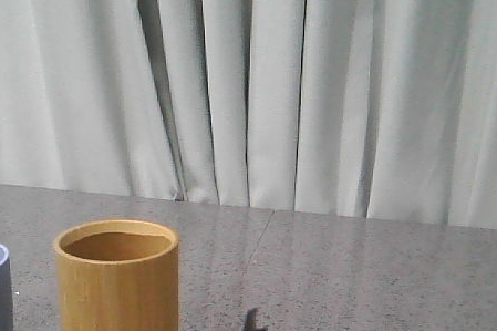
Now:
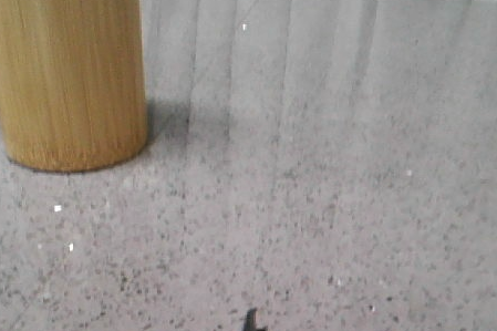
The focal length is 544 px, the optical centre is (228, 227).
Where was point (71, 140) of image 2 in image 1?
out of view
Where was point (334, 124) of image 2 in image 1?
out of view
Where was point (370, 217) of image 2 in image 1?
out of view
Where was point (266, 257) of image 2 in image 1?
out of view
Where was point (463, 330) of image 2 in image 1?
out of view
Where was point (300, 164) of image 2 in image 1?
out of view
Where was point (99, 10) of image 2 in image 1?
[151, 327]
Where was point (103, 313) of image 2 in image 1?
out of view
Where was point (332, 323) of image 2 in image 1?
out of view
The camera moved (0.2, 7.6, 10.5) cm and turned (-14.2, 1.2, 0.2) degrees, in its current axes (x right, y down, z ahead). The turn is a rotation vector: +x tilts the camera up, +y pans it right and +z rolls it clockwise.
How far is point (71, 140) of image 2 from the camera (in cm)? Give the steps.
Same point in image 1: out of view, so can't triangulate
Depth: about 28.0 cm
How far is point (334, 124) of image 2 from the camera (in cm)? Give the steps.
Same point in image 1: out of view, so can't triangulate
Depth: about 35.4 cm
